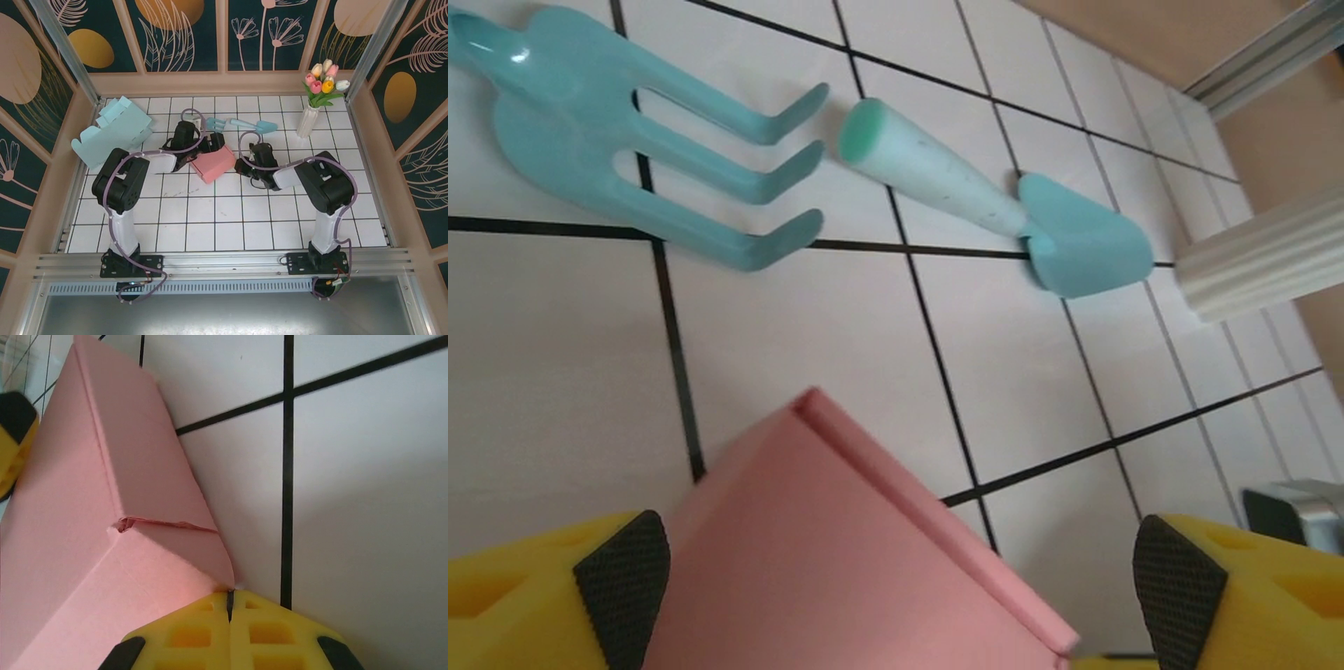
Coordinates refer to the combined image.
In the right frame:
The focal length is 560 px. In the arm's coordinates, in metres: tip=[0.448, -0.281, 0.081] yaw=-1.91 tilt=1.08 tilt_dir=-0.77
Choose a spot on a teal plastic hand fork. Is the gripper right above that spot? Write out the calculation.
Teal plastic hand fork: at (644, 140)
Spot straight below the gripper: (728, 565)
Offset right in the image ≈ -0.047 m
Offset up in the image ≈ 0.118 m
Image right, in the arm's axes = (cos(yaw), sin(yaw)) = (cos(-1.91), sin(-1.91)) = (-0.333, -0.943)
Image up, in the arm's axes = (-sin(yaw), cos(yaw)) = (0.943, -0.333)
Move = offset right · image right + offset up · image up = -0.047 · (-0.333, -0.943) + 0.118 · (0.943, -0.333) = (0.127, 0.005) m
Target = tip + move = (0.448, -0.281) + (0.127, 0.005) = (0.575, -0.276) m
Length of the move = √(0.127² + 0.005²) = 0.127 m
Lined up (within 0.02 m)? 0.127 ≥ 0.02, so no
